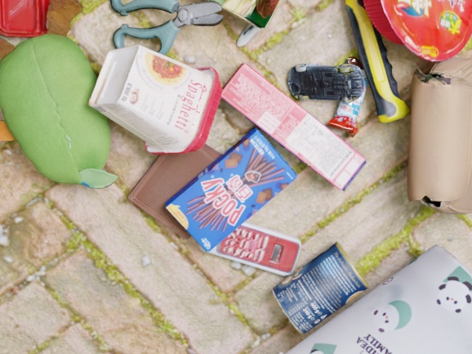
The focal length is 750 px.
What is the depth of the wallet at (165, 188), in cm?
99.8
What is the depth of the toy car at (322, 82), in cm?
98.1
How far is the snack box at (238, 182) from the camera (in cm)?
98.0
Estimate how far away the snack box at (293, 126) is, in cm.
98.7
